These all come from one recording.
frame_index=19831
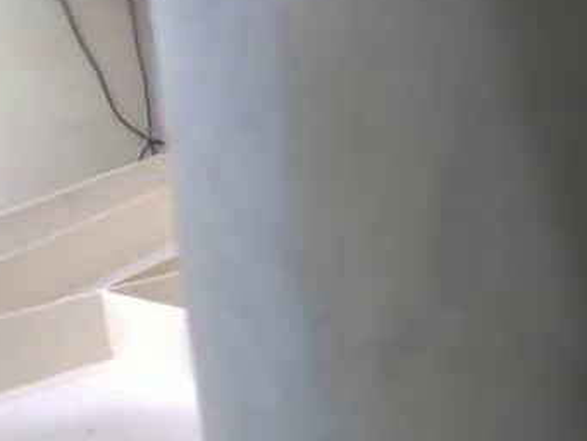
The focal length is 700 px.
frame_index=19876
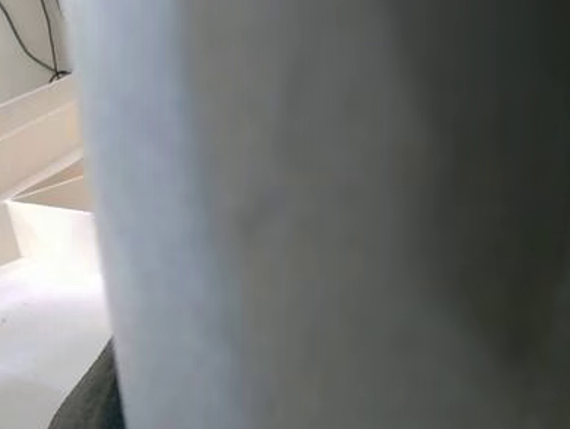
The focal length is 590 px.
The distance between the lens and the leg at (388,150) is 7.2 cm.
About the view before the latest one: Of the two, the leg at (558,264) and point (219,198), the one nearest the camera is the leg at (558,264).
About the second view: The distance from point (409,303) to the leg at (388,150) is 1.9 cm.
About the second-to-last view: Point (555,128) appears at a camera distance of 6.1 cm.
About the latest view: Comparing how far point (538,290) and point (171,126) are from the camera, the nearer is point (538,290).
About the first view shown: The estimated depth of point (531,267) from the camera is 6.2 cm.
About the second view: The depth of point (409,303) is 7.2 cm.
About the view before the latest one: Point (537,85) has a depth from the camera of 6.2 cm.
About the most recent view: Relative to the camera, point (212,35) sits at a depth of 8.7 cm.
